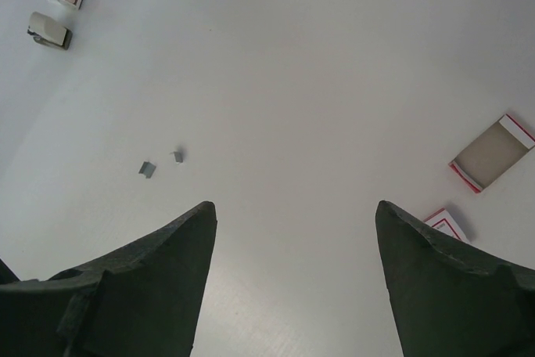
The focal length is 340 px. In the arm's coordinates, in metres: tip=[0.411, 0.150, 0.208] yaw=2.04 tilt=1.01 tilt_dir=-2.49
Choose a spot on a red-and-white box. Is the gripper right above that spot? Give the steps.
Red-and-white box: at (440, 220)
Spot straight below the gripper: (351, 204)
Offset right in the picture ~ 0.083 m
Offset up in the picture ~ -0.015 m
Picture right, in the arm's axes = (cos(yaw), sin(yaw)) = (cos(2.04), sin(2.04)) = (-0.452, 0.892)
Picture up, in the arm's axes = (-sin(yaw), cos(yaw)) = (-0.892, -0.452)
Move = offset right * picture right + offset up * picture up = 0.083 * (-0.452, 0.892) + (-0.015) * (-0.892, -0.452) = (-0.024, 0.081) m
New position = tip + move = (0.411, 0.150) + (-0.024, 0.081) = (0.387, 0.231) m
Distance to move = sqrt((-0.024)**2 + 0.081**2) = 0.084 m
Lined up (within 0.02 m)? 0.084 >= 0.02, so no
